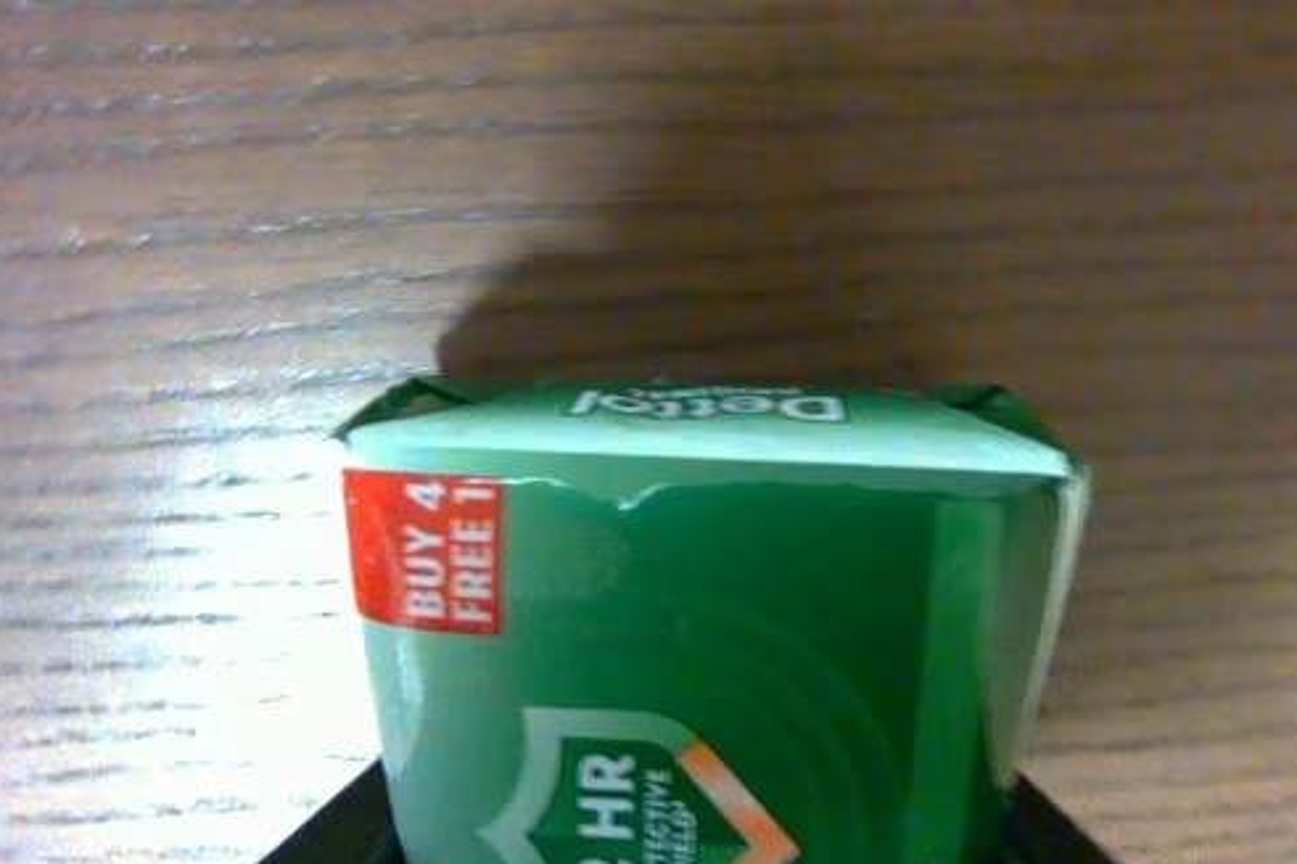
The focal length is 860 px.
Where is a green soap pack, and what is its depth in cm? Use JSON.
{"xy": [711, 585], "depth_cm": 5.9}
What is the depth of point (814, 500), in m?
0.057
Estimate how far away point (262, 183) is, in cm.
7.7
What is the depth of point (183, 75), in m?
0.074
